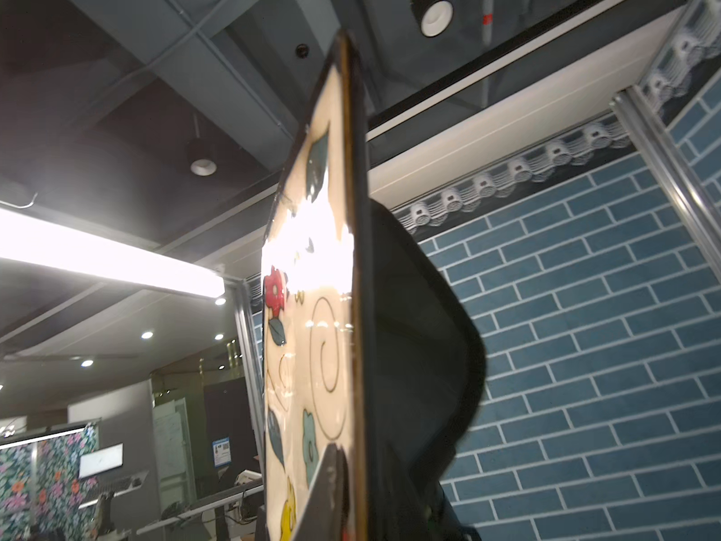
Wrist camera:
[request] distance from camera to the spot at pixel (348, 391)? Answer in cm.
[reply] 8.0
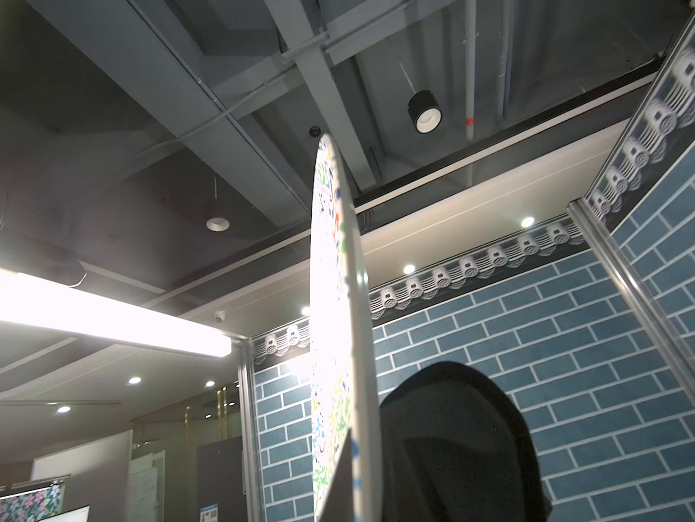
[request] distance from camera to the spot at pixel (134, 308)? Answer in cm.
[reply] 62.1
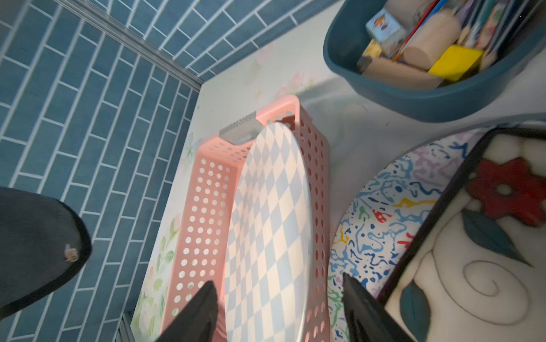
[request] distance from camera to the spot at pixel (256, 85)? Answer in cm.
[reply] 42.1
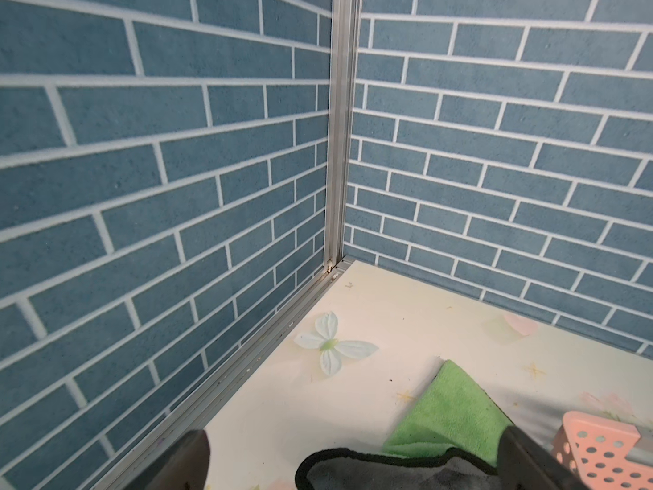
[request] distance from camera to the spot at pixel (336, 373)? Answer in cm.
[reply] 38.1
